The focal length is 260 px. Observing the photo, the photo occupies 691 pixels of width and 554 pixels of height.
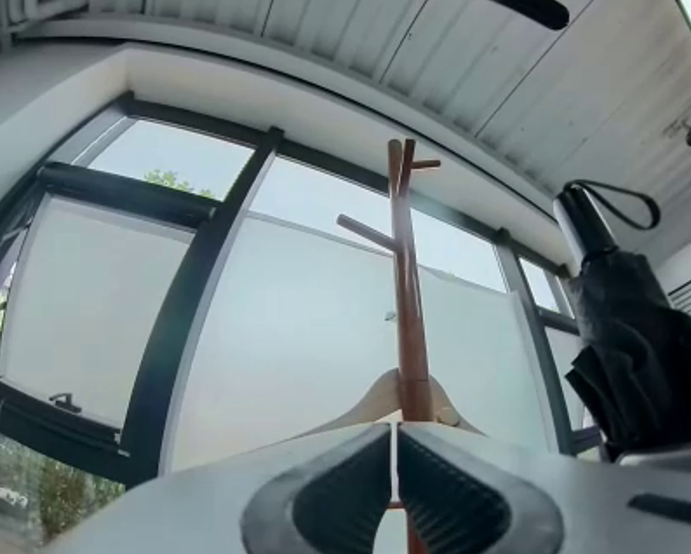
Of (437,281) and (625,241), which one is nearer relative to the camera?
(437,281)

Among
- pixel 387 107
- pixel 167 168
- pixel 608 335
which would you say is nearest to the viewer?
pixel 608 335

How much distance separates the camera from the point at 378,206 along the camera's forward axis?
1.50 meters

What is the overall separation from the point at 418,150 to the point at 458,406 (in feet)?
4.41

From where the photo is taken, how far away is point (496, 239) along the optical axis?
5.749ft

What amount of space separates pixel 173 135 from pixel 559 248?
2.90 meters

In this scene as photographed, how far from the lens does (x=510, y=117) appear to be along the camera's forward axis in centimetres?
137.0

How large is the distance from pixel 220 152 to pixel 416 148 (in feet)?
3.54

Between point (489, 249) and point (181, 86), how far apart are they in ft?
7.20

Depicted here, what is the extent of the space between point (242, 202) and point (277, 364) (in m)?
0.62

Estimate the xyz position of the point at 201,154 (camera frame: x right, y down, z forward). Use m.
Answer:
(-0.767, -0.638, 1.265)

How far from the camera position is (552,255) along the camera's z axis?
6.264 feet

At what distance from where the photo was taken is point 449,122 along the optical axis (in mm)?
1457

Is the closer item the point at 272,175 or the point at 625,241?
the point at 272,175

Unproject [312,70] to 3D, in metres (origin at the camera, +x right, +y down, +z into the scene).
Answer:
(-0.204, -1.066, 1.186)

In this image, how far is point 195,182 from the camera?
1.16 m

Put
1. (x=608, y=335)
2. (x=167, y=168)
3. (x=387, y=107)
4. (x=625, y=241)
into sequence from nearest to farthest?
(x=608, y=335), (x=167, y=168), (x=387, y=107), (x=625, y=241)

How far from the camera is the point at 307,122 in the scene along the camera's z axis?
1.33m

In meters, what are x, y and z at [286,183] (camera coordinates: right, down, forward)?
(-0.310, -0.477, 1.326)

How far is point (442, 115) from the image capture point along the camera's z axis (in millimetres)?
1470

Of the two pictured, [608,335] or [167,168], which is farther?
[167,168]

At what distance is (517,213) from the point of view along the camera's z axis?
63.91 inches

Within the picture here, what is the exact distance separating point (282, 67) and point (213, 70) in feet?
1.16
